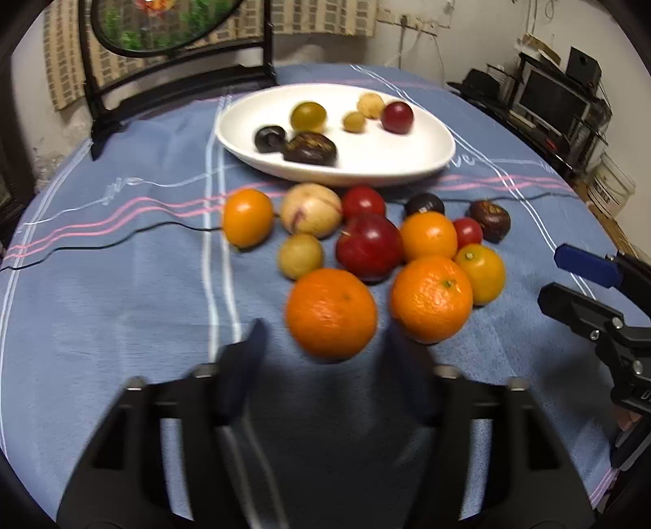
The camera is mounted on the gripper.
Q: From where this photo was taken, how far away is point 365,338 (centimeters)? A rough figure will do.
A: around 11cm
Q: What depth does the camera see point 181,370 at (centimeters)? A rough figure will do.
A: around 11cm
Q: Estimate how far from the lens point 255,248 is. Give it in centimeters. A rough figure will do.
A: around 16cm
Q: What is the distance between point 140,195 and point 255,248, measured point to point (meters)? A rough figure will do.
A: around 0.13m
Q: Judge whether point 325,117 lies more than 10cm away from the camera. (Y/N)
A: Y
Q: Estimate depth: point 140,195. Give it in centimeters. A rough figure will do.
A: around 17cm
